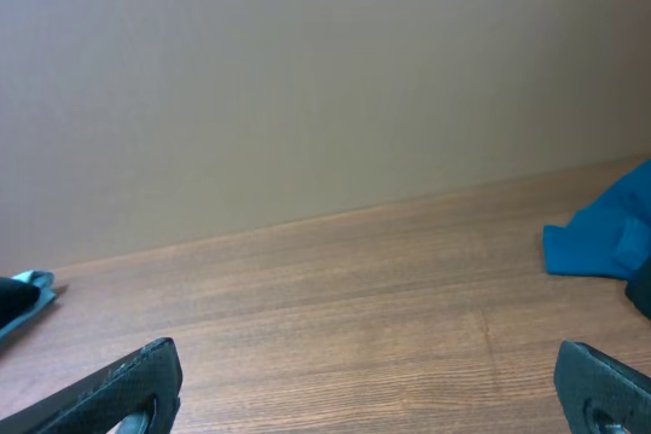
> Which way should I jog the tool to line it up with the dark blue garment seen at x=604, y=244, left or right?
right
> Forward distance along the tool axis, fingertips to the dark blue garment seen at x=604, y=244?
roughly 28.5 cm
